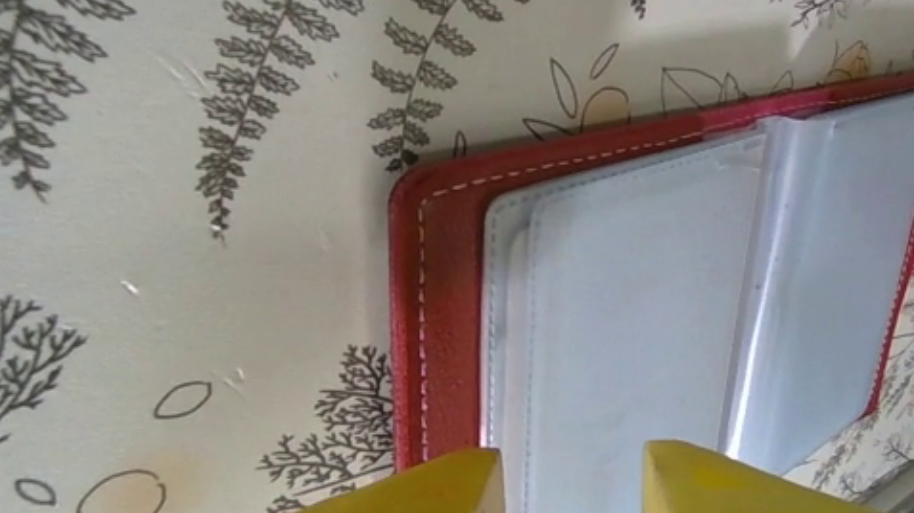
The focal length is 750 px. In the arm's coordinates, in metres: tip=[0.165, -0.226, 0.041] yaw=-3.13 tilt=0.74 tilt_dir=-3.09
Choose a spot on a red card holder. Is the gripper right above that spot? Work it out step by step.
Red card holder: pixel (441, 201)
Where the gripper would land: (475, 401)
Offset right in the picture ~ -0.003 m
Offset up in the picture ~ 0.032 m
Picture right, in the arm's axes = (cos(yaw), sin(yaw)) = (cos(-3.13), sin(-3.13)) = (-1.000, -0.012)
Picture up, in the arm's axes = (-sin(yaw), cos(yaw)) = (0.012, -1.000)
Move = offset right * picture right + offset up * picture up = -0.003 * (-1.000, -0.012) + 0.032 * (0.012, -1.000) = (0.003, -0.032) m
Target = tip + move = (0.165, -0.226) + (0.003, -0.032) = (0.168, -0.258) m
Length of the move = sqrt(0.003**2 + (-0.032)**2) = 0.032 m
Lined up (within 0.02 m)? 0.032 >= 0.02, so no
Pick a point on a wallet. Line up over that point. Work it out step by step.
Wallet: pixel (692, 274)
Where the gripper would land: (475, 401)
Offset right in the picture ~ 0.045 m
Offset up in the picture ~ 0.004 m
Picture right, in the arm's axes = (cos(yaw), sin(yaw)) = (cos(-3.13), sin(-3.13)) = (-1.000, -0.012)
Picture up, in the arm's axes = (-sin(yaw), cos(yaw)) = (0.012, -1.000)
Move = offset right * picture right + offset up * picture up = 0.045 * (-1.000, -0.012) + 0.004 * (0.012, -1.000) = (-0.045, -0.005) m
Target = tip + move = (0.165, -0.226) + (-0.045, -0.005) = (0.120, -0.231) m
Length of the move = sqrt((-0.045)**2 + (-0.005)**2) = 0.045 m
Lined up already (within 0.02 m)? 0.045 >= 0.02, so no
